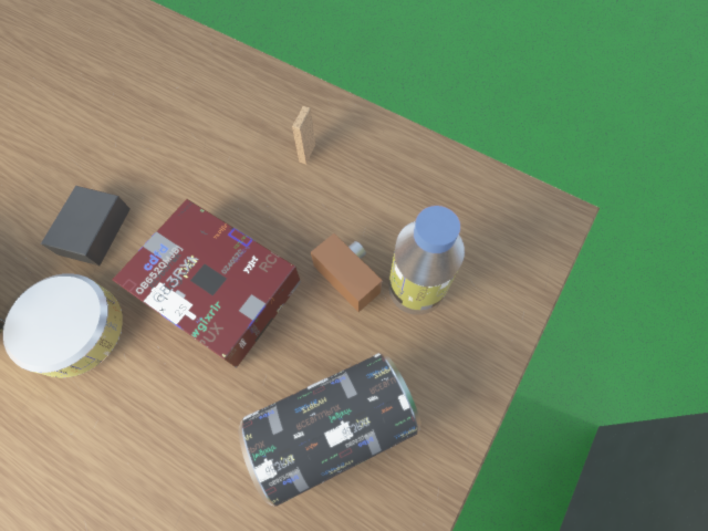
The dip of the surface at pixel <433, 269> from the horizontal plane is 62°.
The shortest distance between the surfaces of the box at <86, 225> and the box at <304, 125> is 176 mm.
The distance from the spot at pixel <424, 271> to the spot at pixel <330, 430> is 129 mm.
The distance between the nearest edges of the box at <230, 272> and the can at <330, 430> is 47 mm.
